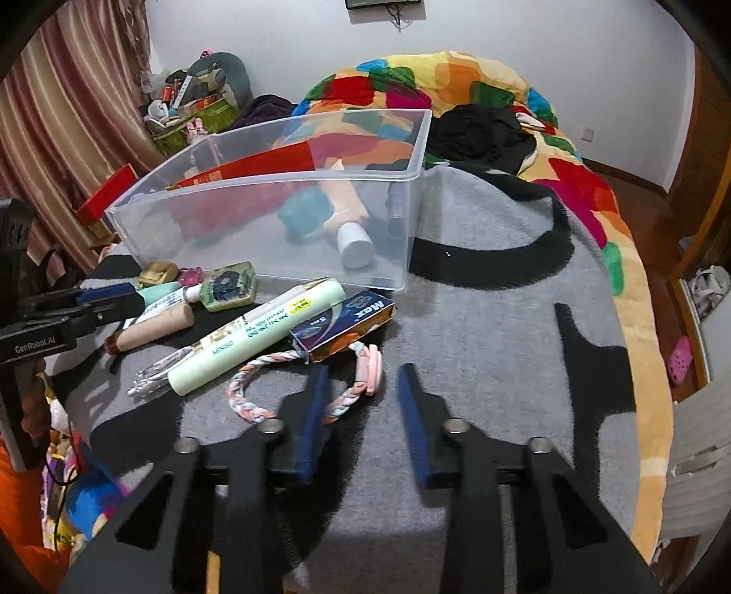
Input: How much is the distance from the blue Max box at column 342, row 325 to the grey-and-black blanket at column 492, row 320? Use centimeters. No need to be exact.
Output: 8
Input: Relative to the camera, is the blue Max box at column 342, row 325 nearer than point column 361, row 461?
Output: no
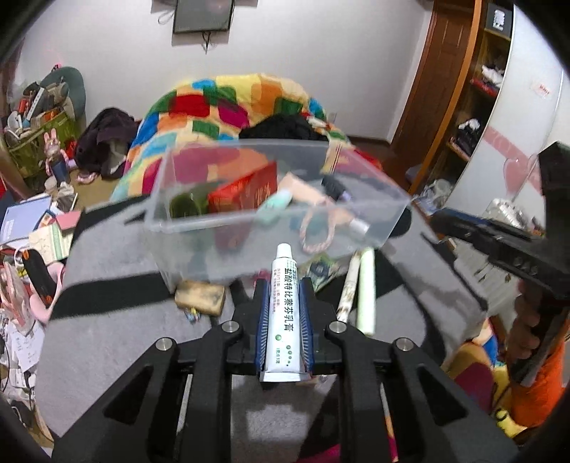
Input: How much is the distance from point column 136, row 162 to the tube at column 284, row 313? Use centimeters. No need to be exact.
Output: 66
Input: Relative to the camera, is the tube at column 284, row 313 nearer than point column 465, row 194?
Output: yes
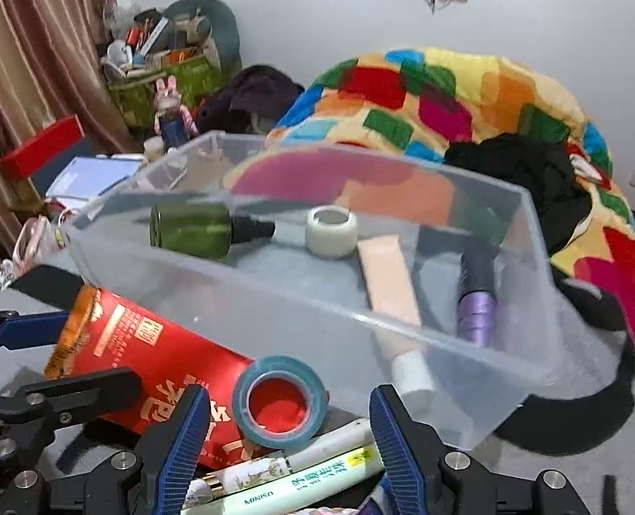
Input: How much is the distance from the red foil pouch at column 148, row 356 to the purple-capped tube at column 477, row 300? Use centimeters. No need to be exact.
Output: 18
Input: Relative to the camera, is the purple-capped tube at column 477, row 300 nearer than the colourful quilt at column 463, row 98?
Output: yes
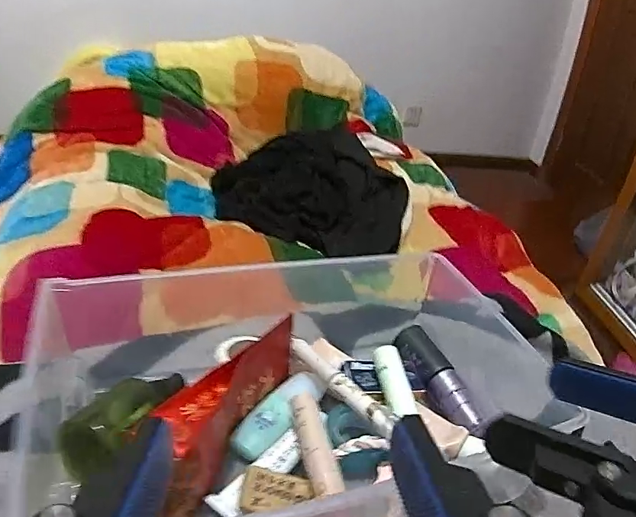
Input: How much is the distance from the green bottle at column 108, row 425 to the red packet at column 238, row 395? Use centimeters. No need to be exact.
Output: 7
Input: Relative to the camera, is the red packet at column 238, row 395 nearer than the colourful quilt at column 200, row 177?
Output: yes
